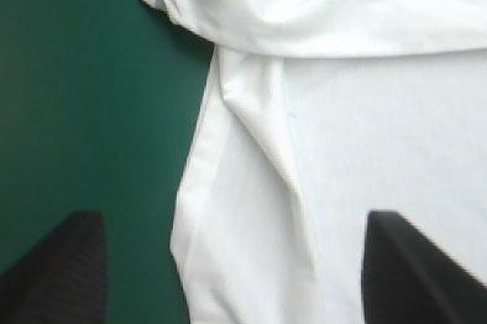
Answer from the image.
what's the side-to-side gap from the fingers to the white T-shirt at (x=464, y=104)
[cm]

16.6 to the right

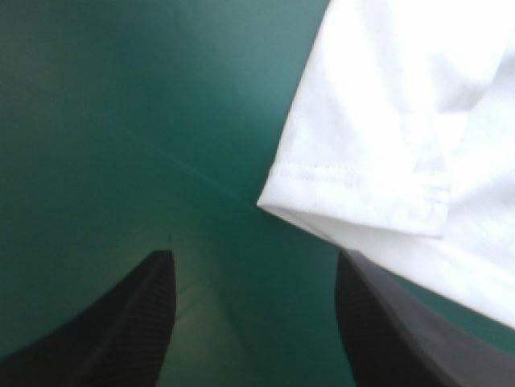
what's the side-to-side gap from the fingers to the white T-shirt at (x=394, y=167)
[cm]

6.2 to the right

